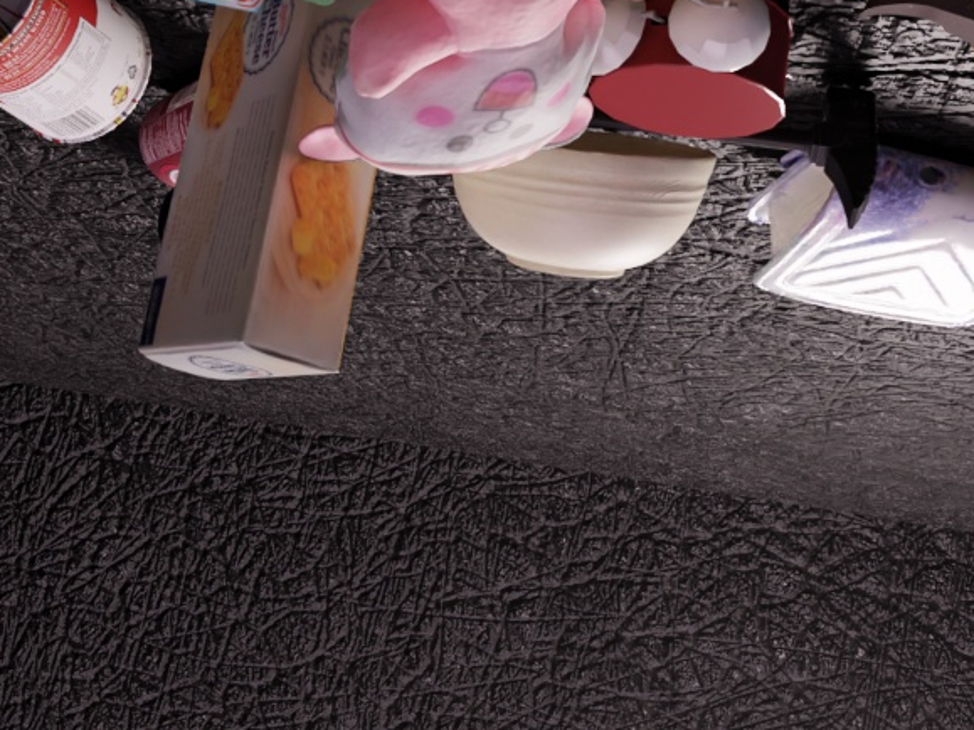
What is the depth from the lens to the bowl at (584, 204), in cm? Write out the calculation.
Opposite edges: (473, 231), (714, 154)
True span across the view ≈ 14.4 cm
Span in pixels = √((714 − 473)² + (231 − 154)²) = 253 px
Focal length ≈ 1540 px
Distance from the camera = focal length × true span ÷ span in pixels = 1540 × 14.4 ÷ 253 = 87.7 cm
